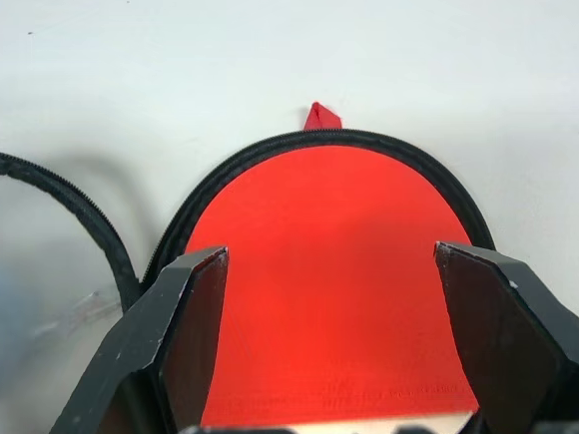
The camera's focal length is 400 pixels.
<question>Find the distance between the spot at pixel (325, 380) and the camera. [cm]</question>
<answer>15 cm</answer>
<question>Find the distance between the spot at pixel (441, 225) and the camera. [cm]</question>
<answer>19 cm</answer>
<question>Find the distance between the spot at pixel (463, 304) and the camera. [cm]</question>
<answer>9 cm</answer>
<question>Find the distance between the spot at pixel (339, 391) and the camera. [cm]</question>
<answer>15 cm</answer>
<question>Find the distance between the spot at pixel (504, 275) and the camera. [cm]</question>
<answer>7 cm</answer>
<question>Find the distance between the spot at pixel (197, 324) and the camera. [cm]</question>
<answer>7 cm</answer>
